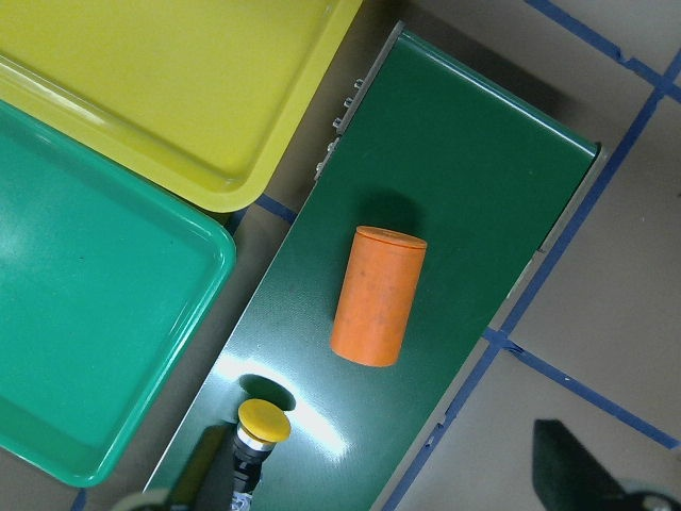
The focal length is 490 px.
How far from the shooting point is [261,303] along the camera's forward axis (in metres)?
0.335

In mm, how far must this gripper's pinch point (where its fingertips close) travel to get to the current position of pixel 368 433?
201

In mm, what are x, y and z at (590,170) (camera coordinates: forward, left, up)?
(319, -159, 55)

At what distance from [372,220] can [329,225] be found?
0.095 ft

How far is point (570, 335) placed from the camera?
40.8 centimetres

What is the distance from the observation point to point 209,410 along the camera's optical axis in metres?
0.348

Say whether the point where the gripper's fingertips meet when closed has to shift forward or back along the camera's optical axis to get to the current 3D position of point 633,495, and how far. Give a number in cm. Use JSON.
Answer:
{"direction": "back", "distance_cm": 5.4}

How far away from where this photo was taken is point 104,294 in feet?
1.322

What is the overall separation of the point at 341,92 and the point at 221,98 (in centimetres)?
9.2

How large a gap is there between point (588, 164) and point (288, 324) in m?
0.224

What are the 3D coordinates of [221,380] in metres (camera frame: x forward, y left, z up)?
(0.344, 0.084, -0.087)

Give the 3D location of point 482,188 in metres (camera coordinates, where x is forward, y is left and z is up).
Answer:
(0.324, -0.092, 0.044)

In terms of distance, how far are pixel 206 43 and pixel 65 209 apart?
0.172m

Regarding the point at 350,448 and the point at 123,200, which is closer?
the point at 350,448

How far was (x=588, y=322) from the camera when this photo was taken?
0.407m

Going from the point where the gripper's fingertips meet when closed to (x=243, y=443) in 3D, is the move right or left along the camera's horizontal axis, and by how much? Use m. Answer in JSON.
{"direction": "left", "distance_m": 0.079}

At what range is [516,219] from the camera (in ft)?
1.070

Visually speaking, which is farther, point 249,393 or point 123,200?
point 123,200

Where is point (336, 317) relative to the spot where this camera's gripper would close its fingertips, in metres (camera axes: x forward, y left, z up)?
(0.164, 0.016, 0.017)

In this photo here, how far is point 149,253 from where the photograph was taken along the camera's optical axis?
15.66 inches

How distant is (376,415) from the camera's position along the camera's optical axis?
34.7cm

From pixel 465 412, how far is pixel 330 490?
133 millimetres

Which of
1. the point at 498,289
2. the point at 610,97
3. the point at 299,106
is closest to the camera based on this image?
the point at 498,289

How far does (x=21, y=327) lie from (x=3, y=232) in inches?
3.11

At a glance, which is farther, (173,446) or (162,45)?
(162,45)

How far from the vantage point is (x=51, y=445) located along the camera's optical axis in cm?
41.0

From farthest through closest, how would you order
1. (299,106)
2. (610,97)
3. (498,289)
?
(610,97) → (299,106) → (498,289)
